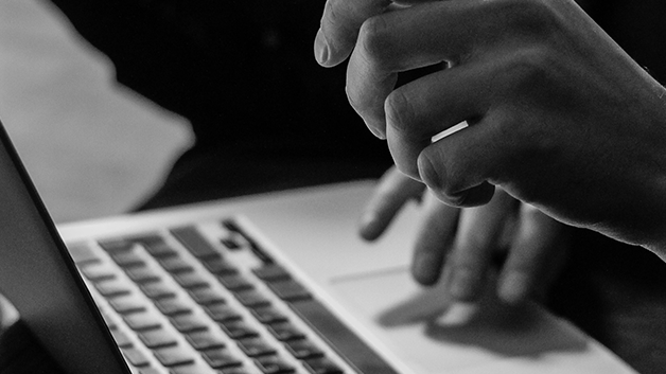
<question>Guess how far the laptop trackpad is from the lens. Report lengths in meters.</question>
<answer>0.972</answer>
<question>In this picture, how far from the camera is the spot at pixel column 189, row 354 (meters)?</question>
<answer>0.902</answer>
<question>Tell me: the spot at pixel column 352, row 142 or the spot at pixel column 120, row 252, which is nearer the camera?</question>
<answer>spot at pixel column 120, row 252</answer>
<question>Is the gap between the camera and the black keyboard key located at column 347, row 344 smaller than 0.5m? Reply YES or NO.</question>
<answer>NO.</answer>
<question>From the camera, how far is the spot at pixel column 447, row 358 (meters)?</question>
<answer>0.928</answer>
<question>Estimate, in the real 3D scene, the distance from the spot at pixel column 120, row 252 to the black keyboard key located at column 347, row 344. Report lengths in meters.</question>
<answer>0.161</answer>
